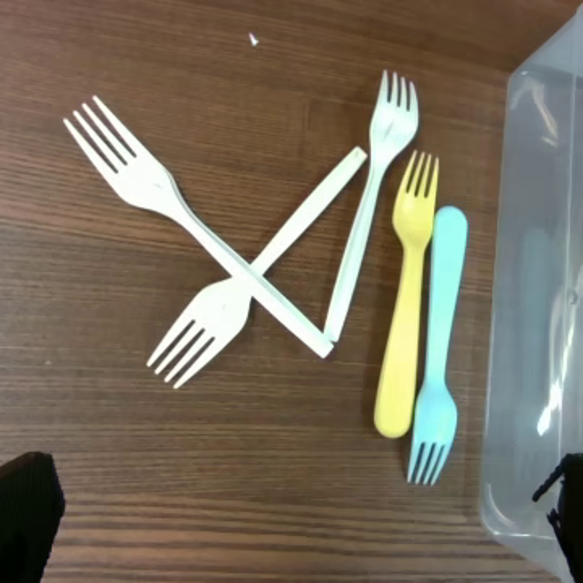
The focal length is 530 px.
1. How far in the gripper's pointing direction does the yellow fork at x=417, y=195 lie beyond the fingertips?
22.9 centimetres
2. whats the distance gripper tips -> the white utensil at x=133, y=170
21.0 centimetres
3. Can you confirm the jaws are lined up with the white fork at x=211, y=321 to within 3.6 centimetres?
No
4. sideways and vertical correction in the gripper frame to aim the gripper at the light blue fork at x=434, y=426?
Right by 6.7 centimetres, down by 11.7 centimetres
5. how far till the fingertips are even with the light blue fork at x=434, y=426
15.2 centimetres
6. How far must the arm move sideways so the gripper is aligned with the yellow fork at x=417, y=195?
Right by 6.2 centimetres
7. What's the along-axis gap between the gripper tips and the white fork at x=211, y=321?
14.9 centimetres
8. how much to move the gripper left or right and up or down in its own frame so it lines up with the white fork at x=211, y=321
Left by 4.7 centimetres, down by 5.1 centimetres
